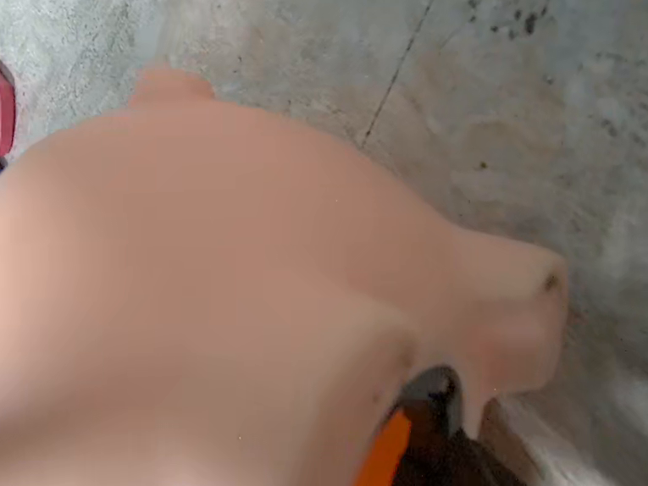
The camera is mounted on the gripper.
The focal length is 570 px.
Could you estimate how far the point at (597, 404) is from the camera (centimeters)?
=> 12.0 centimeters.
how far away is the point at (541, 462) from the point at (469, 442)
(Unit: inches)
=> 1.2 inches.
